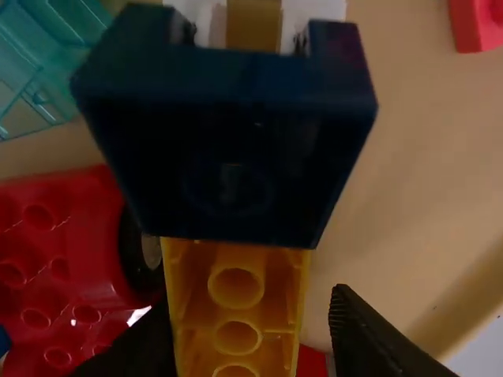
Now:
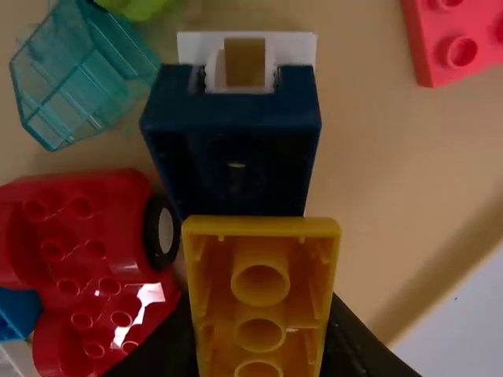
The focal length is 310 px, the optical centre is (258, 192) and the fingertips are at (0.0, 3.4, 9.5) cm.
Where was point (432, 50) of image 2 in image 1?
[484, 4]
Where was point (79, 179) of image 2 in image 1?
[34, 182]
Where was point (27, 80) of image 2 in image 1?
out of view
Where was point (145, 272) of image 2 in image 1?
[125, 296]
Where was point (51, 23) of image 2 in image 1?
out of view
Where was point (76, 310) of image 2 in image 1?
[50, 345]
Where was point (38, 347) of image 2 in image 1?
out of view
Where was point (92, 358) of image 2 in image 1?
out of view
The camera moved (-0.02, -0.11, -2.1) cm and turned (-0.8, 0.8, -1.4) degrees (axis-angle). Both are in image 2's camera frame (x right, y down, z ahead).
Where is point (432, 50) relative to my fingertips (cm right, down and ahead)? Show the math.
Match in image 1: (484, 4)
Lens distortion: small
Without the rotation = (484, 4) rotated by (0.8, -0.8, 1.4) degrees = (484, 6)
Shift in x = 484 - 432 = 52 px
Pixels from centre = 484 - 258 = 226 px
Depth = (focal length * move right - pixels from centre * move ahead) / shift = (310 * (-0.02) - 226 * (-2.1)) / 52 = (-6.2 - (-474.6)) / 52 = 468.4 / 52 = 9.0 cm
Right of the camera = (x - centre x) * depth / focal length = (432 - 258) * 9.0 / 310 = 5.1 cm
Down from the camera = (y - centre y) * depth / focal length = (50 - 192) * 9.0 / 310 = -4.1 cm
From the fingertips = (right, down, depth) - fingertips = (5.1, -4.1, 9.0) - (0.0, 3.4, 9.5) = (5.1, -7.5, -0.5) cm
Would closing now pinch that exact spot? no
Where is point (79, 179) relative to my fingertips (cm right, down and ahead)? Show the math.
Match in image 1: (34, 182)
Lens distortion: small
Without the rotation = (34, 182) rotated by (0.8, -0.8, 1.4) degrees = (28, 172)
Shift in x = 28 - 79 = -51 px
Pixels from centre = 28 - 258 = -230 px
Depth = (focal length * move right - pixels from centre * move ahead) / shift = (310 * (-0.02) - (-230) * (-2.1)) / (-51) = (-6.2 - 483) / (-51) = -489.2 / (-51) = 9.6 cm
Right of the camera = (x - centre x) * depth / focal length = (79 - 258) * 9.6 / 310 = -5.5 cm
Down from the camera = (y - centre y) * depth / focal length = (179 - 192) * 9.6 / 310 = -0.4 cm
From the fingertips = (right, down, depth) - fingertips = (-5.5, -0.4, 9.6) - (0.0, 3.4, 9.5) = (-5.5, -3.8, 0.1) cm
Would closing now pinch that exact spot? no
